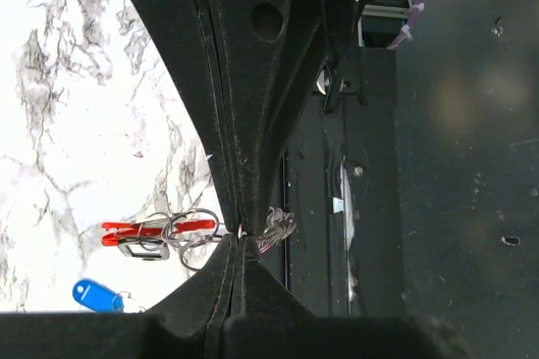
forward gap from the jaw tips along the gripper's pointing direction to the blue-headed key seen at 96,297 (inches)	3.0
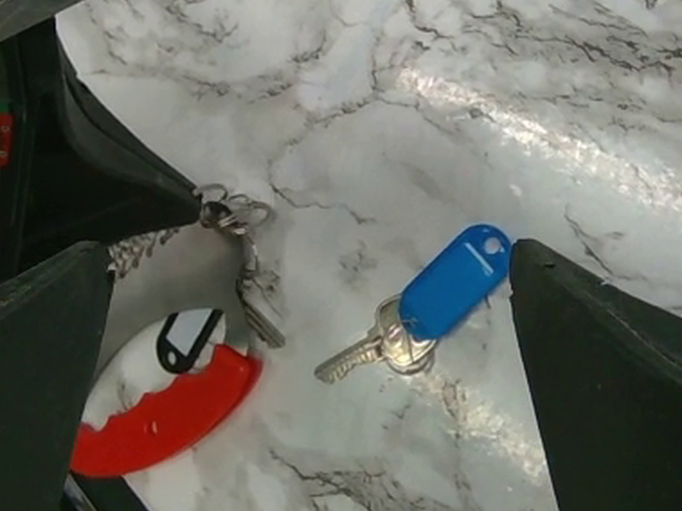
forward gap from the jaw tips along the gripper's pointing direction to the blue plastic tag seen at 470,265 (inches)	2.0
